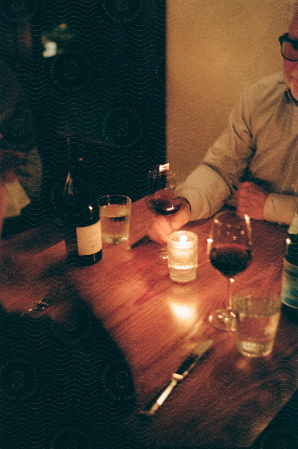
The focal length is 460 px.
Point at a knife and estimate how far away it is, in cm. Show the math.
Location: (176, 377)
Edges: (145, 414), (210, 340)
Size in the image = √((210 − 145)² + (414 − 340)²) = 98 px
True size ≈ 15.2 cm
Depth = focal length × true size / size in the image = 460 × 15.2 / 98 = 71.3 cm
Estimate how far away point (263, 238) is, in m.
1.01
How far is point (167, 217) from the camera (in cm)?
99.9
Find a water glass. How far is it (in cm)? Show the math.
Location: (256, 320)
Edges: (254, 356), (257, 288)
Size in the image = √((257 − 254)² + (356 − 288)²) = 68 px
True size ≈ 10.9 cm
Depth = focal length × true size / size in the image = 460 × 10.9 / 68 = 73.7 cm
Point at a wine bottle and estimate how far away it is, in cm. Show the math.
Location: (80, 211)
Edges: (74, 137), (84, 265)
Size in the image = √((84 − 74)² + (265 − 137)²) = 128 px
True size ≈ 28.7 cm
Depth = focal length × true size / size in the image = 460 × 28.7 / 128 = 103.1 cm
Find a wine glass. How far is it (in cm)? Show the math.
Location: (229, 258)
Edges: (223, 330), (232, 212)
Size in the image = √((232 − 223)² + (330 − 212)²) = 118 px
True size ≈ 20.8 cm
Depth = focal length × true size / size in the image = 460 × 20.8 / 118 = 81.1 cm
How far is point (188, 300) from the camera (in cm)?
83.5
